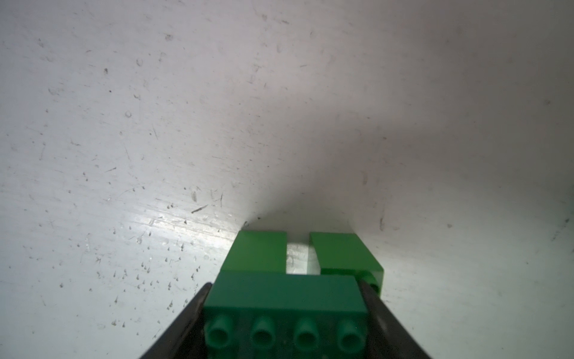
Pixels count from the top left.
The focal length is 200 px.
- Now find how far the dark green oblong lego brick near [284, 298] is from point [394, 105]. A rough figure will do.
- About 116mm, straight-line.
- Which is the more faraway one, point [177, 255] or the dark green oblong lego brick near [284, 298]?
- Point [177, 255] lies farther out.
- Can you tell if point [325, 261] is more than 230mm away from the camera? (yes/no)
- no
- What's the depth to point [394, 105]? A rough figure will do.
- The depth is 123mm.
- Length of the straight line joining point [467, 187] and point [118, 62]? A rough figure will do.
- Approximately 225mm.
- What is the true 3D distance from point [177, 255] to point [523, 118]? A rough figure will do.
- It comes to 237mm.
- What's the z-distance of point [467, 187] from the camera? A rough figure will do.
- 133mm.
